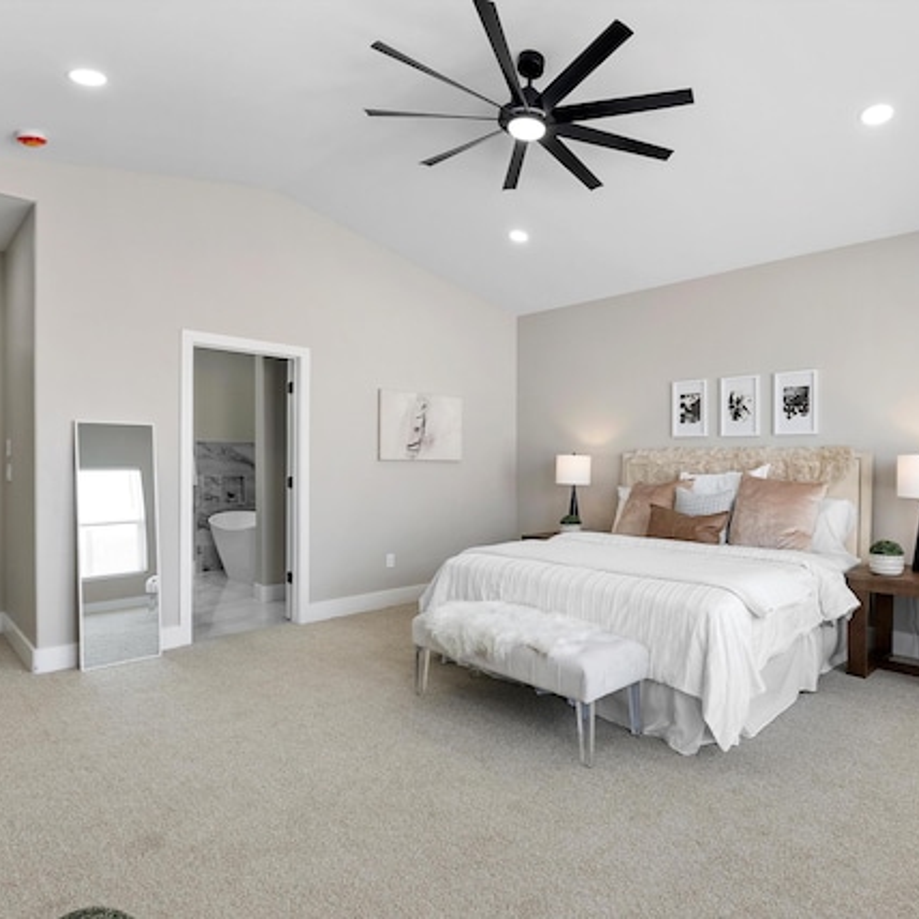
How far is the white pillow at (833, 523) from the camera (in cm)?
423.4
